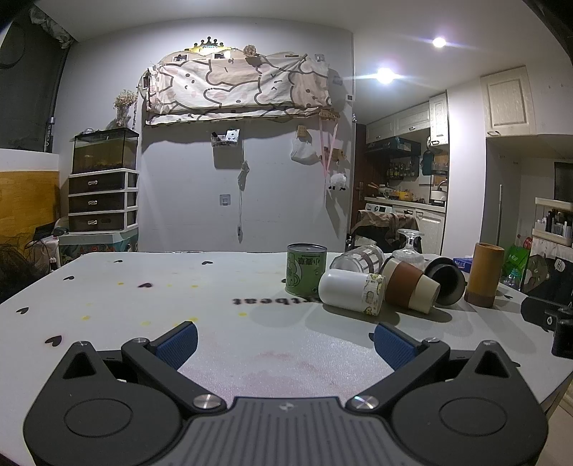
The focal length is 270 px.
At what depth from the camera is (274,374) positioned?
0.857ft

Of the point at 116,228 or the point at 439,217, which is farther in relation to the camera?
the point at 439,217

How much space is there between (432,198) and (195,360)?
246.8 centimetres

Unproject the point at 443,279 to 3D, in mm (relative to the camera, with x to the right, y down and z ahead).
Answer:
(298, 33, 440)

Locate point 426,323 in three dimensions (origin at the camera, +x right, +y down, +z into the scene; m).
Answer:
(0.223, 0.098, 0.373)

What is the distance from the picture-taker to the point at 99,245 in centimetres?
94.3

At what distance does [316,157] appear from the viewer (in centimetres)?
129.8

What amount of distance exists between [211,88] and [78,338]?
1.273 m

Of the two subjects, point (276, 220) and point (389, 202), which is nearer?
point (276, 220)

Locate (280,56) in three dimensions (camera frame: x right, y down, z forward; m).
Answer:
(-0.030, -1.085, 1.110)

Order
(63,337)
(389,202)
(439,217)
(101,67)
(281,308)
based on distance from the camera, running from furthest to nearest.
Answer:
(389,202) → (439,217) → (101,67) → (281,308) → (63,337)

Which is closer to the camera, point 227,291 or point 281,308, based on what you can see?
point 281,308

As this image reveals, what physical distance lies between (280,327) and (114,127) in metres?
1.386

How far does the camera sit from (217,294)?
0.461 m

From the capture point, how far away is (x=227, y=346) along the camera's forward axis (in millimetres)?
306

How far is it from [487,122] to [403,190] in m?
1.913

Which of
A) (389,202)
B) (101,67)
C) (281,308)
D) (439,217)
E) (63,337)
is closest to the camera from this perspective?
(63,337)

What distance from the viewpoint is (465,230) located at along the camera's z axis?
5.520 feet

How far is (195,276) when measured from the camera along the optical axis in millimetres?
545

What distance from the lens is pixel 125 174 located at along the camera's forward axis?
0.983m

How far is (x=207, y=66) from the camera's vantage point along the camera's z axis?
1061 mm

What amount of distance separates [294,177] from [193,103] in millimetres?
647

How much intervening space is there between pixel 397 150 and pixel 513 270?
203.5 centimetres
